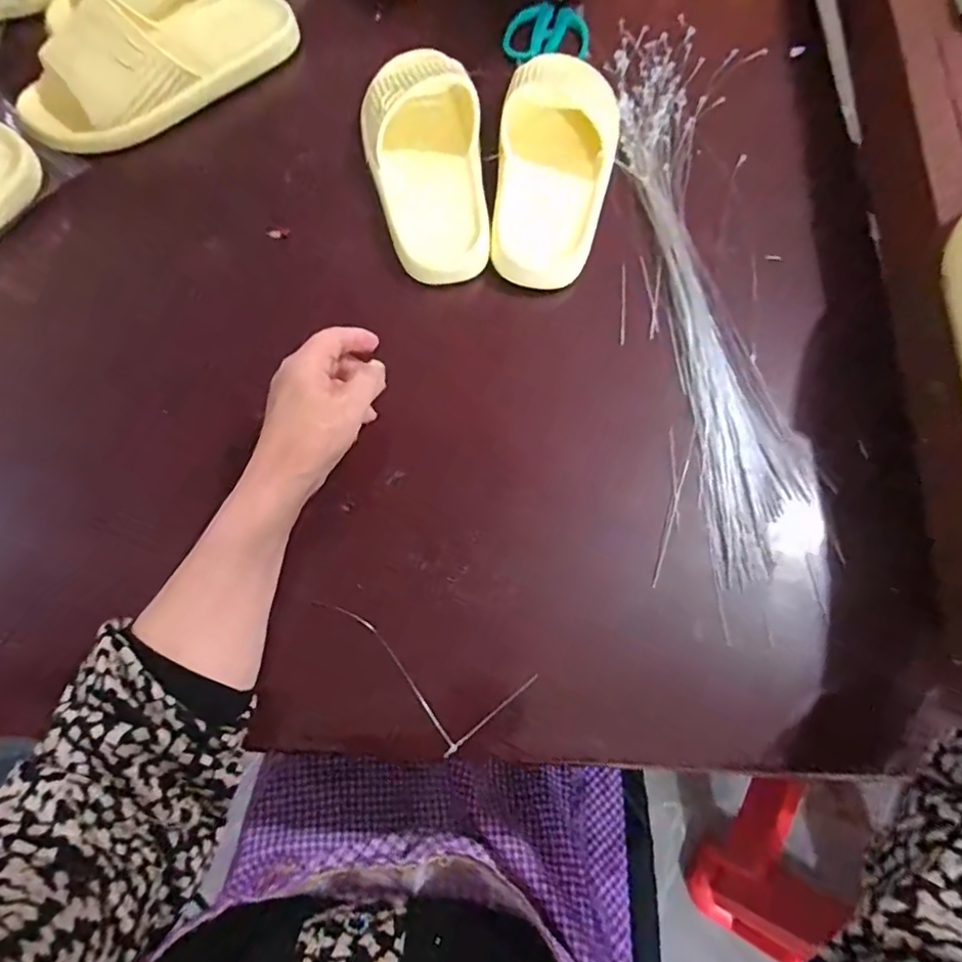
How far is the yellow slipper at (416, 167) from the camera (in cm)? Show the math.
Edge pixels: (414, 49), (434, 286)
True span across the line of sight ≈ 20.4 cm
Span in pixels = √((434 - 414)² + (286 - 49)²) = 238 px
Focal length ≈ 580 px
Depth = focal length × true span / span in pixels = 580 × 20.4 / 238 = 49.7 cm
